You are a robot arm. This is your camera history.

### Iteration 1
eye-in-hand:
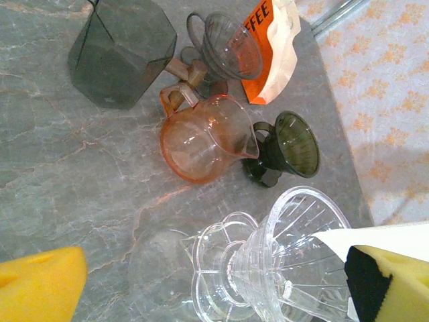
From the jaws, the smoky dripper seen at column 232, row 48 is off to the right as seen in the photo.
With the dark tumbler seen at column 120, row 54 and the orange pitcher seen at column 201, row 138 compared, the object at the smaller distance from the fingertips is the dark tumbler.
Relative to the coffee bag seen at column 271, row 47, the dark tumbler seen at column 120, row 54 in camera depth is closer.

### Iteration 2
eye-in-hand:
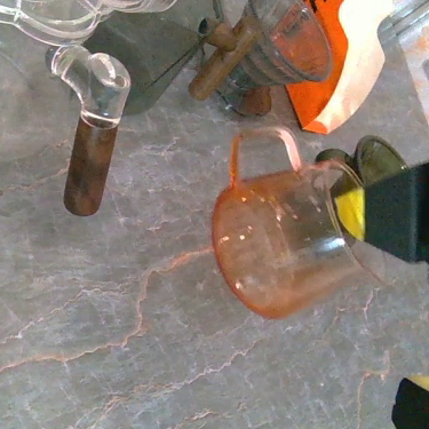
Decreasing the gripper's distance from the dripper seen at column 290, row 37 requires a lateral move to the right.
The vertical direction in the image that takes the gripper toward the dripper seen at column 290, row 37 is up.
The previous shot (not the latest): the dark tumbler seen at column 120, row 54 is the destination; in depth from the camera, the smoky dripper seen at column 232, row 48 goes closer
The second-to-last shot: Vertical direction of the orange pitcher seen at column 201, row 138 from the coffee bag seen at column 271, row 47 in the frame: down
